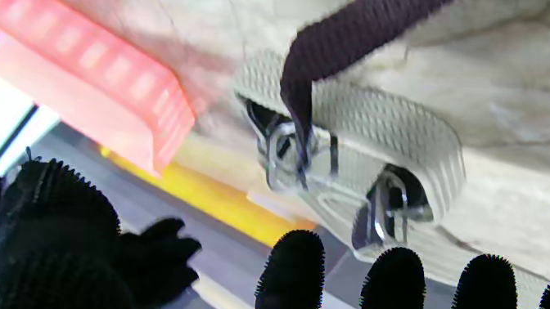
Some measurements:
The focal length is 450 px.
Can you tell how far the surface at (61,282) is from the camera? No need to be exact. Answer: around 0.07 m
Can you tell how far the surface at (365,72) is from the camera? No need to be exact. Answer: around 0.24 m
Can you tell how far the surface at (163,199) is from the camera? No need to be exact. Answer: around 0.86 m
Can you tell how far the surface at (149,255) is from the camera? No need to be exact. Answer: around 0.28 m
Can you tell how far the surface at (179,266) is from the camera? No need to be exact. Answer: around 0.28 m
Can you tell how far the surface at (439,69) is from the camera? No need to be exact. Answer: around 0.20 m
